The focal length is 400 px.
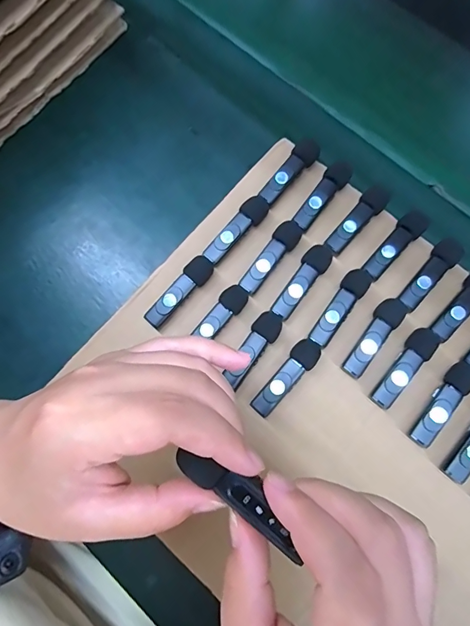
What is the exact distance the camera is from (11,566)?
0.747 feet

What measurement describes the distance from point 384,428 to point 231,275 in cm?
16.1

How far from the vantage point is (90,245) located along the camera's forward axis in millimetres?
358

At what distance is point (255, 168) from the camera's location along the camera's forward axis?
1.108 feet

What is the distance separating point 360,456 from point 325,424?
1.25 inches

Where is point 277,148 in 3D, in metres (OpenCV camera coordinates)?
(0.036, -0.139, 0.340)

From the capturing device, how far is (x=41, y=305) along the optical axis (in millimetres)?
348

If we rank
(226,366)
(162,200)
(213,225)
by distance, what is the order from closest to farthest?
(226,366)
(213,225)
(162,200)

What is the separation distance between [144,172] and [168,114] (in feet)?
0.209

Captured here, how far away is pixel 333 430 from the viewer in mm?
290

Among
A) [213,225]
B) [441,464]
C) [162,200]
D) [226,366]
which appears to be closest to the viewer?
[226,366]

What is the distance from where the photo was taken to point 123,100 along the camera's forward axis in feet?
1.245

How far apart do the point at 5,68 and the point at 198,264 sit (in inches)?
9.32

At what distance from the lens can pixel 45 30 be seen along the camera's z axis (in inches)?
13.53

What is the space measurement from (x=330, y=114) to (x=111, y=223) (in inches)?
9.02

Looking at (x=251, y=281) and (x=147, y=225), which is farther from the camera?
(x=147, y=225)

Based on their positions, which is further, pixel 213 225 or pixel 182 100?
pixel 182 100

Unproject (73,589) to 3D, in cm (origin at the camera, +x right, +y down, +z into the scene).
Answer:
(-12.0, 20.5, 29.8)

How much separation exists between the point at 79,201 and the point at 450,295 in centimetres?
32.1

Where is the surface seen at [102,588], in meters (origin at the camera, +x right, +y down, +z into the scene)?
(-0.099, 0.206, 0.301)

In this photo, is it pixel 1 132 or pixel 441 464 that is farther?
pixel 1 132

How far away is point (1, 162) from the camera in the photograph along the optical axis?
383mm

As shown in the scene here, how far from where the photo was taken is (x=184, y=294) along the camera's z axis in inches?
11.94
